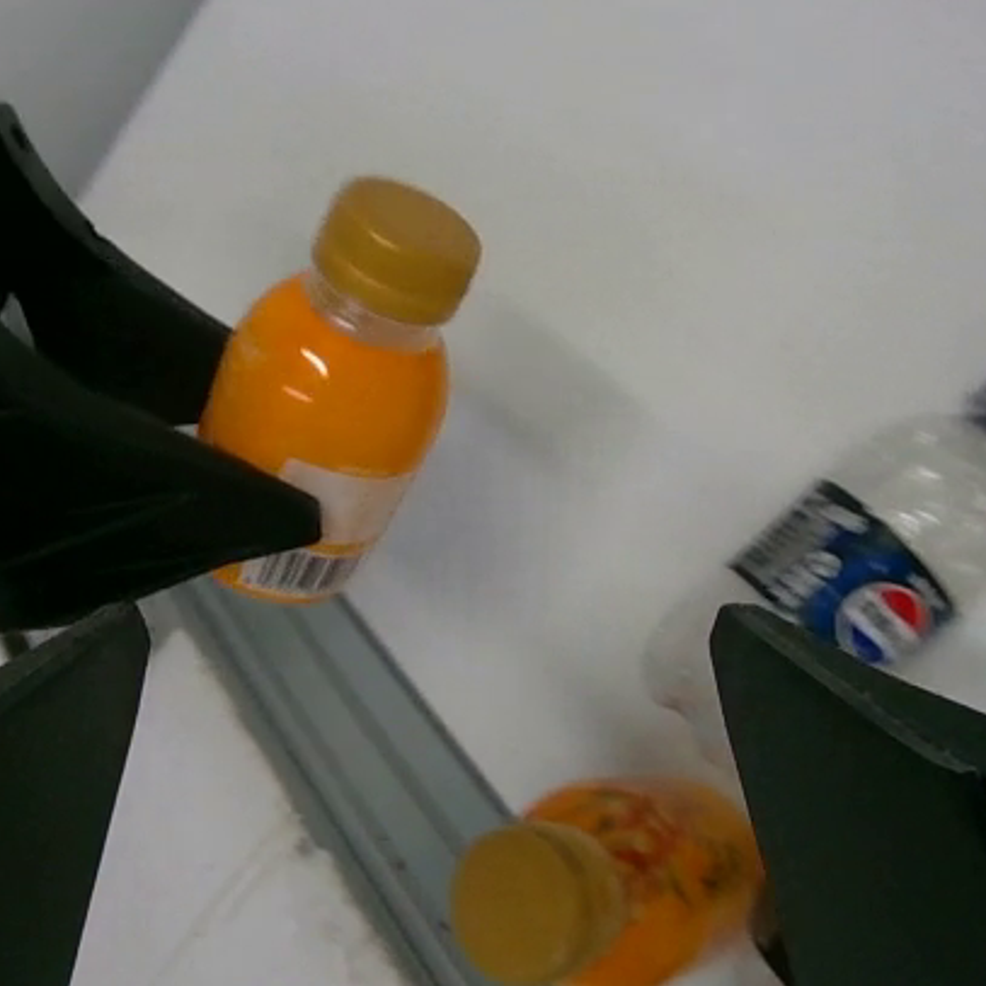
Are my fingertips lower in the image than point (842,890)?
no
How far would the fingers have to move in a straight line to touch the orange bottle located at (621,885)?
14.3cm
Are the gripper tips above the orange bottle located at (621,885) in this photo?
yes
